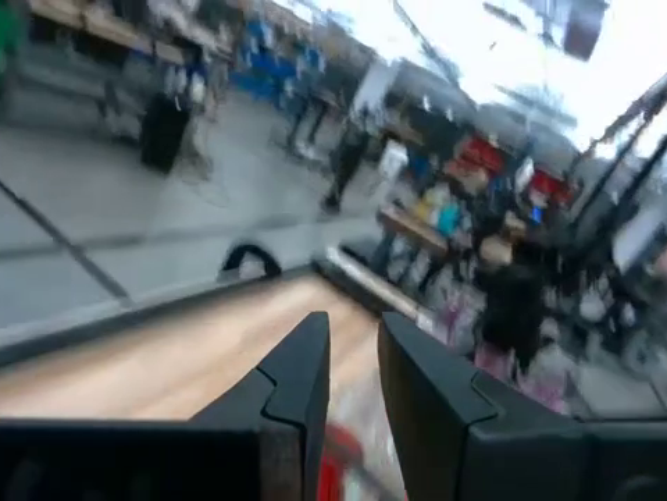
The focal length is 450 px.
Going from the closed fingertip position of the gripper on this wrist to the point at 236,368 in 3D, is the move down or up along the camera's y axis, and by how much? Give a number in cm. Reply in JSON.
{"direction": "down", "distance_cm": 12.1}

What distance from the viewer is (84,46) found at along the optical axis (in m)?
3.016

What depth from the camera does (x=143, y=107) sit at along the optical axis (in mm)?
3687

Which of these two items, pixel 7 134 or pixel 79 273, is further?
pixel 7 134

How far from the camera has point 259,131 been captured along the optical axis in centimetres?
545.5

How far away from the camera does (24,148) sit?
9.035 feet

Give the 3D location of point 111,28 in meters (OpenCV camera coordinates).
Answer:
(-1.422, -1.420, 2.822)

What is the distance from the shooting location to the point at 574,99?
416.0cm

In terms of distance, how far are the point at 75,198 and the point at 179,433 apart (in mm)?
2904

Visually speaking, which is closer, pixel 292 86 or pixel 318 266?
pixel 318 266

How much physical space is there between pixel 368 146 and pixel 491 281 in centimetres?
430.9

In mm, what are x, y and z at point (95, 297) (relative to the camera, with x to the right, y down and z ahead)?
(-1026, 201, 1889)

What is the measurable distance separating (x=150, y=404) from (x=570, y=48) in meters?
4.747

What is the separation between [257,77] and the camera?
4921 millimetres

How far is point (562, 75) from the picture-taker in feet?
13.643

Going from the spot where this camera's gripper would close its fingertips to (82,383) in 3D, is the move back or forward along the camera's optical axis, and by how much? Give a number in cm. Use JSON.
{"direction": "forward", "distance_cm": 30.0}

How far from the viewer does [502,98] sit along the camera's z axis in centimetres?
436.1

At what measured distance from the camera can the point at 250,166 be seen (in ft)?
15.530

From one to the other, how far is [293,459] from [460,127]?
4795mm

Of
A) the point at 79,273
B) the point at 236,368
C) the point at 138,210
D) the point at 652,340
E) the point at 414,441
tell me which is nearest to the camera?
the point at 414,441

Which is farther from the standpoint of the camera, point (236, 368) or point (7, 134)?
point (7, 134)

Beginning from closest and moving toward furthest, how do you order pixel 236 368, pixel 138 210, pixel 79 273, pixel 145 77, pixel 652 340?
pixel 236 368
pixel 79 273
pixel 138 210
pixel 145 77
pixel 652 340

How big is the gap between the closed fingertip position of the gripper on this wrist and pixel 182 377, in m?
0.423

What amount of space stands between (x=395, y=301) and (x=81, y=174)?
262.8 centimetres

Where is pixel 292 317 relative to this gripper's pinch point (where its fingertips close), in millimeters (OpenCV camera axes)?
(-71, 86, 594)

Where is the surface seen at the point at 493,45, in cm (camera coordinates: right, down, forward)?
(151.8, -194.4, 430.9)

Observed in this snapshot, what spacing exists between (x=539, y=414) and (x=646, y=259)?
4.722 metres
